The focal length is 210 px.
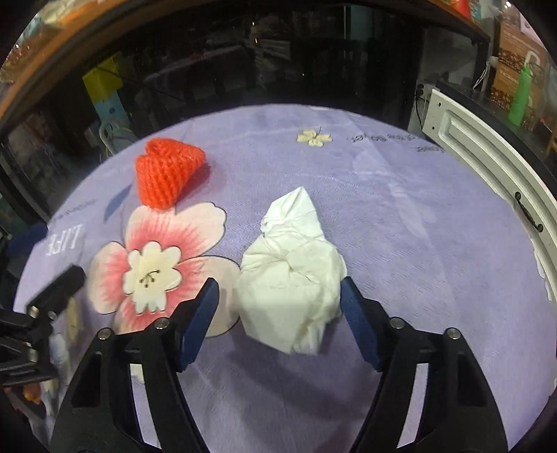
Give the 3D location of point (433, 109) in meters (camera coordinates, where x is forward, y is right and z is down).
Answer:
(0.404, 0.419, -0.314)

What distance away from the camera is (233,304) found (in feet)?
0.419

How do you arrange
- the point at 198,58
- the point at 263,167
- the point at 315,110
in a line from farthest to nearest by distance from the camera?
the point at 198,58 > the point at 315,110 > the point at 263,167

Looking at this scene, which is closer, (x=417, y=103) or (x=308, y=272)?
(x=308, y=272)

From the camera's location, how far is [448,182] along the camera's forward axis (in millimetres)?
166

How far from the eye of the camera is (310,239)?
5.09 inches

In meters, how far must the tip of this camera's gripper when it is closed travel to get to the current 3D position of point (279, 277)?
0.015

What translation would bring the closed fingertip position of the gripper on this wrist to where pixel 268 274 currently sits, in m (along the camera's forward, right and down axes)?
(-0.011, -0.007, -0.009)

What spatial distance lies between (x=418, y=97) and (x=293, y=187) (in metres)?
1.065

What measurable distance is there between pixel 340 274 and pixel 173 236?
0.134 meters

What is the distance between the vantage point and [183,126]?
0.963 ft

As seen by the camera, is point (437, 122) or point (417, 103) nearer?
point (437, 122)

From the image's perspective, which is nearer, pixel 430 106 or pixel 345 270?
pixel 345 270

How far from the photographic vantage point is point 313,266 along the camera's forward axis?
0.389 ft

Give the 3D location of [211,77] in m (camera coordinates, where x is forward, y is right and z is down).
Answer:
(0.936, -0.372, -0.814)

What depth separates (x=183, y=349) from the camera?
64 millimetres

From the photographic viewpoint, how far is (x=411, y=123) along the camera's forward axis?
879mm

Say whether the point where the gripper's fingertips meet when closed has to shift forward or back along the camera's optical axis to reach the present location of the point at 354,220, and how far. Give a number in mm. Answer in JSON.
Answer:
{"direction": "forward", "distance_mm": 26}

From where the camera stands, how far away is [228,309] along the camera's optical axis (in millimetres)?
126

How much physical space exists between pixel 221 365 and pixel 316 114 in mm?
295

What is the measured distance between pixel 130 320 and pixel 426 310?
0.211 m

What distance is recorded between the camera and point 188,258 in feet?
0.495

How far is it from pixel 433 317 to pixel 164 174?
0.769ft

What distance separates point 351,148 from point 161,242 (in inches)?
8.09

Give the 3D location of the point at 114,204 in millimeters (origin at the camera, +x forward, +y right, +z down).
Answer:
(204, -201, -26)

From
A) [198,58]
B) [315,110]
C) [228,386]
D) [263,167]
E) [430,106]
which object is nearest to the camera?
[228,386]

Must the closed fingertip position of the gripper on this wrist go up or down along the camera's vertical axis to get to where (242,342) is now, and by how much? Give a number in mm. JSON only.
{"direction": "down", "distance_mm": 33}
